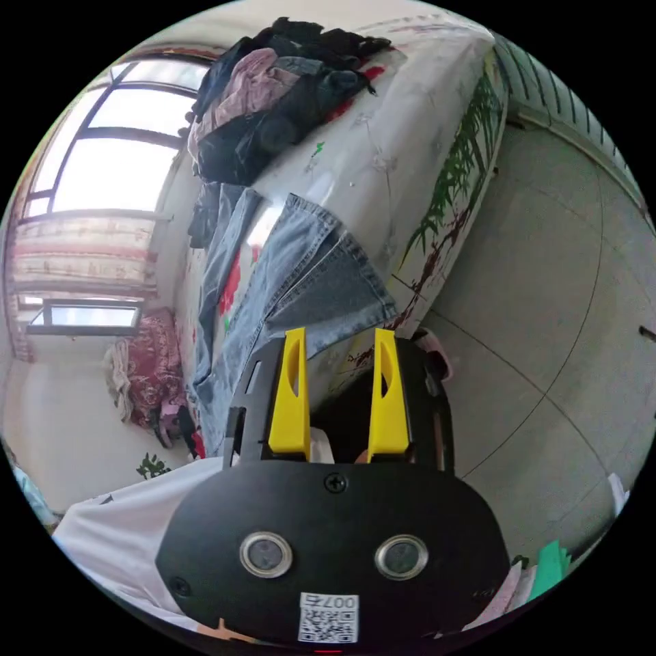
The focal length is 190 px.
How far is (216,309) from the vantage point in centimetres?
50.4

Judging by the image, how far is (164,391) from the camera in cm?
106.9

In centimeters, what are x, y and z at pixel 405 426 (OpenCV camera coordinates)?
(2.9, 3.4, 6.4)

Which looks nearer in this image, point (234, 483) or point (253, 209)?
point (234, 483)

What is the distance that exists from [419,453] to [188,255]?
5.645ft

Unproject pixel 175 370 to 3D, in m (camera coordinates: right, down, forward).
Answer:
(-1.180, 0.270, 1.184)

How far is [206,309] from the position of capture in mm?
496

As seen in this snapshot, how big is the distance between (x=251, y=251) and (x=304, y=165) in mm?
196

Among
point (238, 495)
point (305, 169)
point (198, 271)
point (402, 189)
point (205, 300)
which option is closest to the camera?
point (238, 495)

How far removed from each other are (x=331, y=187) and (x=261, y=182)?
289 millimetres

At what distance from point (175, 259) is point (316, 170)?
1.924 m

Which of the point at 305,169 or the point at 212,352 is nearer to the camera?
the point at 305,169

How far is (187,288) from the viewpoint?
3.492ft

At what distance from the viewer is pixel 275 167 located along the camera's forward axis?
326 mm

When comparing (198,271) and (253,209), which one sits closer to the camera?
(253,209)

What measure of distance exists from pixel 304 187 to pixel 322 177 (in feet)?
0.131

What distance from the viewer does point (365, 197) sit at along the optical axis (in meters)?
0.178

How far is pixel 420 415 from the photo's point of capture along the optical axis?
6.6 centimetres

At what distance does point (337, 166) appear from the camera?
0.201 meters

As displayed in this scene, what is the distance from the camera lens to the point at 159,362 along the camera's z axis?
3.857 ft

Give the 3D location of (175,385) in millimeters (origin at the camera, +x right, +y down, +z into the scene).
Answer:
(-1148, 372, 1144)

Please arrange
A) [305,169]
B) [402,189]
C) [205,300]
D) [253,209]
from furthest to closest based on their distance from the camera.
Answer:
1. [205,300]
2. [253,209]
3. [305,169]
4. [402,189]

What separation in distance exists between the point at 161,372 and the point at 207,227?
1.158 m
